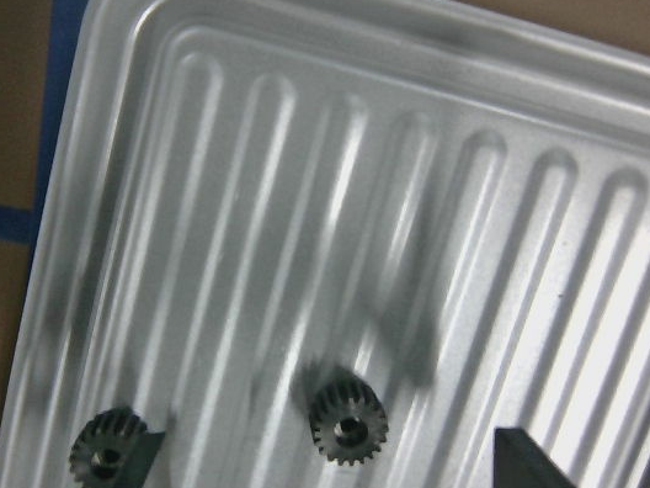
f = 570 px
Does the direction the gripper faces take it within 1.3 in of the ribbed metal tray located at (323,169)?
nope

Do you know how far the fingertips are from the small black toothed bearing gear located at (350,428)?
0.9 cm

